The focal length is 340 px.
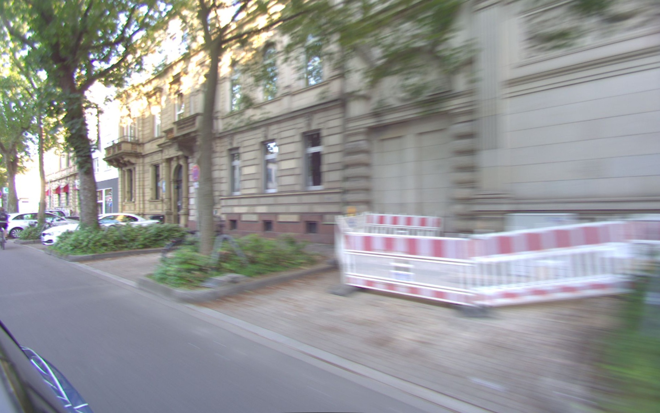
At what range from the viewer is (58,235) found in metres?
12.0

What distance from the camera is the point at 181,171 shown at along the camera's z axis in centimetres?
2120

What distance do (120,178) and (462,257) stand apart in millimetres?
26936

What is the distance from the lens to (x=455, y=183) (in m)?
9.18

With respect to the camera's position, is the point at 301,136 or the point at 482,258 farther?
the point at 301,136

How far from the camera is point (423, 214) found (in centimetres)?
1000

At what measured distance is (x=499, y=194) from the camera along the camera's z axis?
8145 millimetres

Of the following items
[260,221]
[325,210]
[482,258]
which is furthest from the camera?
[260,221]

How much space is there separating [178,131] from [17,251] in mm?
8107

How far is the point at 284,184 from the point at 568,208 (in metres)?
9.23

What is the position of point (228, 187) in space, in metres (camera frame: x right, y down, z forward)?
(-4.59, -0.85, 16.27)

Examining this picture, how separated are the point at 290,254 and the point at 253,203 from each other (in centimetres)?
756

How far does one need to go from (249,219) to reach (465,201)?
928 centimetres

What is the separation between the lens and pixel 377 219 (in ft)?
33.5

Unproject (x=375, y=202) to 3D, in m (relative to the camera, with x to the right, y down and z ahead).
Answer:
(1.61, -0.08, 11.03)

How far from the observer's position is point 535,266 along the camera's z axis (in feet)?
15.3

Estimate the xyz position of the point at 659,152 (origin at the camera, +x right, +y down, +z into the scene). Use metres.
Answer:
(6.36, -0.98, 6.53)

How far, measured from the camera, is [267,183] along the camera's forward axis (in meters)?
15.0

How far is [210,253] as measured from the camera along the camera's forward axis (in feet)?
22.1

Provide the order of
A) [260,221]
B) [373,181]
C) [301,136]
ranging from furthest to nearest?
1. [260,221]
2. [301,136]
3. [373,181]

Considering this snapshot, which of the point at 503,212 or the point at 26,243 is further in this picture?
the point at 26,243

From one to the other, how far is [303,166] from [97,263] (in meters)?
7.22
